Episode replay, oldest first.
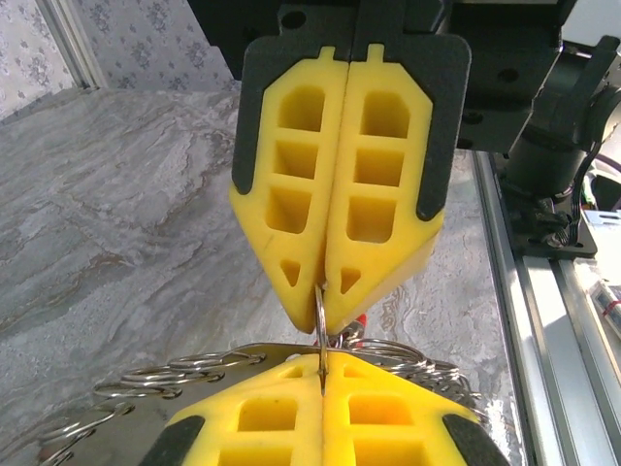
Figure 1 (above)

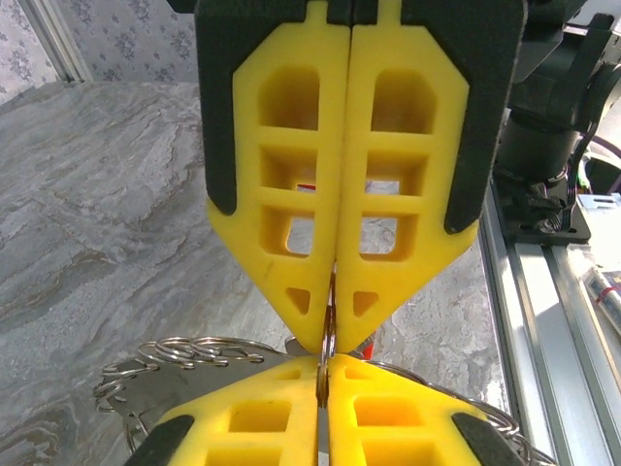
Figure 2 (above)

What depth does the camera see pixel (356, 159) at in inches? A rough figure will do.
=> 3 in
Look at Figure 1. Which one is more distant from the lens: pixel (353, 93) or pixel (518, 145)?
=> Pixel (518, 145)
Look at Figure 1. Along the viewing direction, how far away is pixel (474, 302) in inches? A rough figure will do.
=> 12 in
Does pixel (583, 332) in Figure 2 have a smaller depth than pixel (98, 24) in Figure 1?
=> Yes
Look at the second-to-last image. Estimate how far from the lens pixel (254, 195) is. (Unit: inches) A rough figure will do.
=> 4 in
